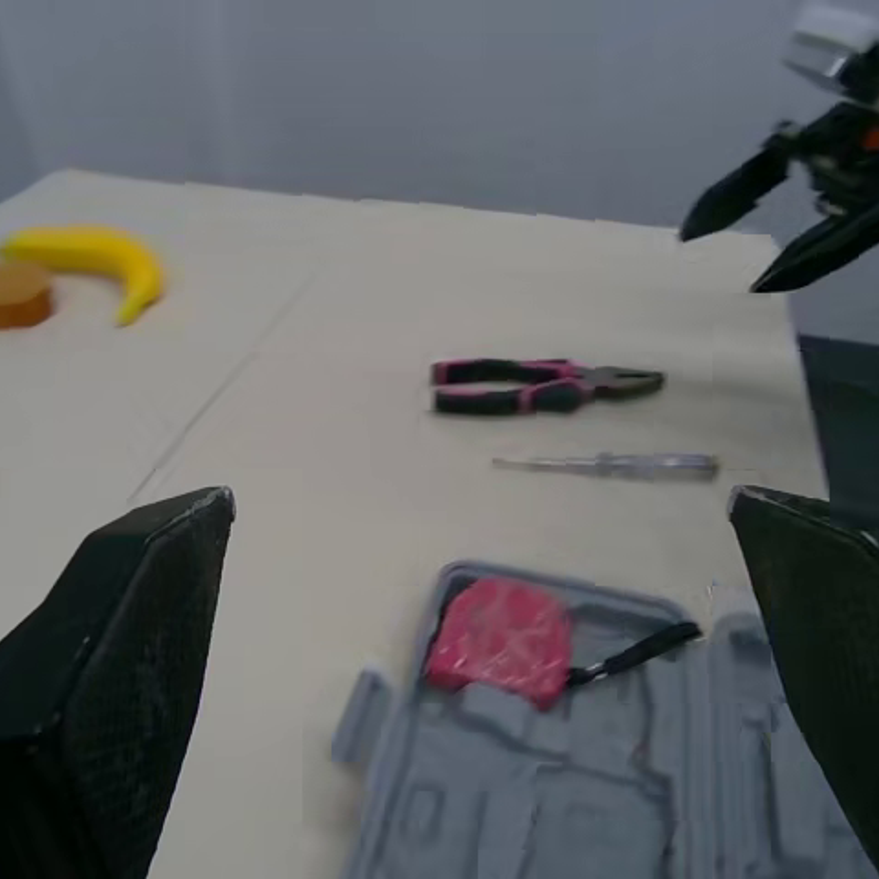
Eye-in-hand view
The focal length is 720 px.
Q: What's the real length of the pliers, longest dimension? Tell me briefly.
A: Maybe 15.0 centimetres.
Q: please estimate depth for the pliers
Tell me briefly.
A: Depth: 47.2 centimetres.
